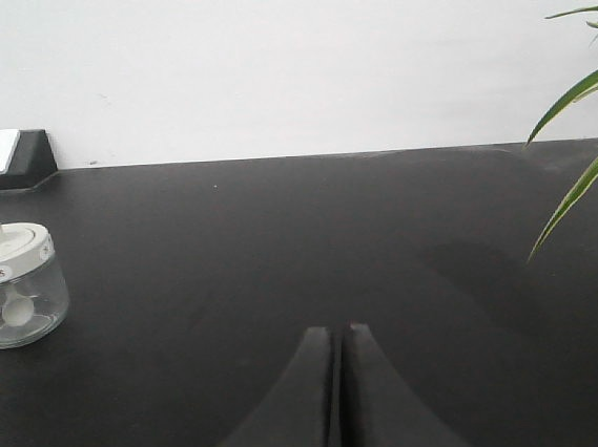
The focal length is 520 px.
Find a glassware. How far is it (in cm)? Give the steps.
Pixel: (26, 284)
Edge pixels: (34, 224), (34, 341)
Apparent span = 341 - 224 = 117 px
True span ≈ 9.4 cm
Distance from the camera = focal length · true span / apparent span = 520 · 9.4 / 117 = 41.8 cm
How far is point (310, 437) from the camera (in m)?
0.07
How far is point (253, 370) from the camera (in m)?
0.36
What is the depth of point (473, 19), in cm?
78.0
